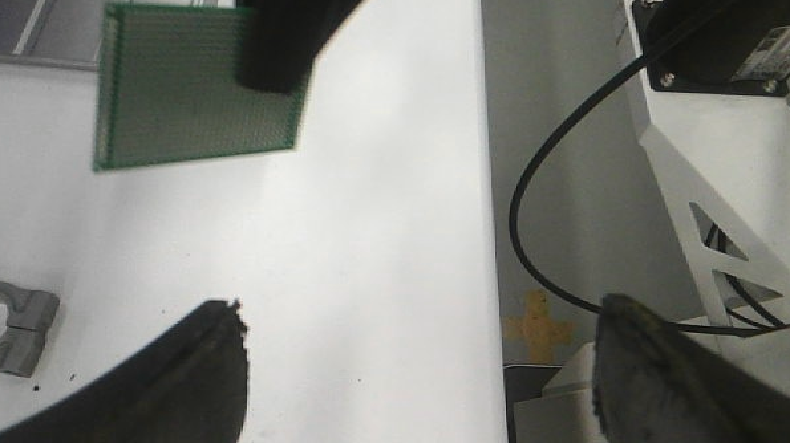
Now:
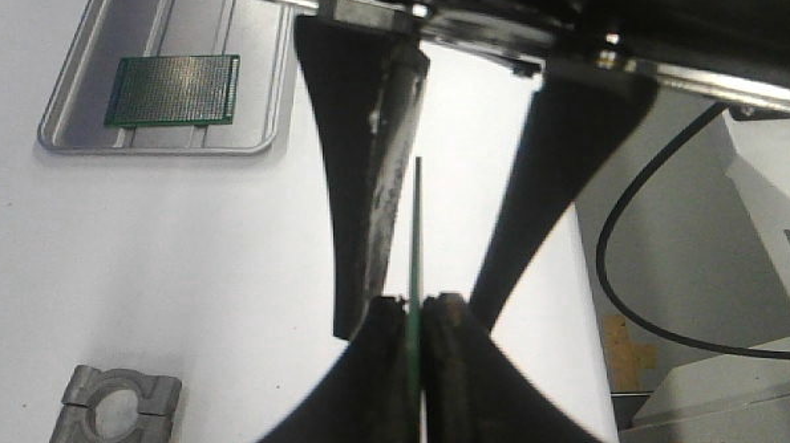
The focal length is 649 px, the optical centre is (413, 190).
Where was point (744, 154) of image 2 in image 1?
[657, 124]
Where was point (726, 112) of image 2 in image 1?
[645, 77]
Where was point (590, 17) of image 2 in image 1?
out of view
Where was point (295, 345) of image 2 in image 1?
[186, 272]
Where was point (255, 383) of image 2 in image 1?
[139, 307]
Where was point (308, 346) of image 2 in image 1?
[198, 273]
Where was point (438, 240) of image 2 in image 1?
[348, 180]
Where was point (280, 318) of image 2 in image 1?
[174, 244]
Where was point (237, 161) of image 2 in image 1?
hidden
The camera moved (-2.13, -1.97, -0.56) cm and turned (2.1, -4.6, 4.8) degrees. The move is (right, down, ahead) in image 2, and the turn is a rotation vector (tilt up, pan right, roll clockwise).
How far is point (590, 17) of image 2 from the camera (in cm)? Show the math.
Match in image 1: out of view, so can't triangulate
Depth ≈ 13.4 cm
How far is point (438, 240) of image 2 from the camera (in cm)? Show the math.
Match in image 1: (348, 180)
Lens distortion: small
Without the rotation = (348, 180) rotated by (-2.1, 4.6, -4.8) degrees = (401, 207)
Disparity in x = 401 − 438 = -37 px
Pixels from centre = 401 − 413 = -12 px
Depth = (focal length × move right − pixels from centre × move ahead) ÷ disparity = (649 × (-2.13) − (-12) × (-0.56)) ÷ (-37) = (-1382.37 − 6.72) ÷ (-37) = -1389.09 ÷ (-37) = 37.5 cm
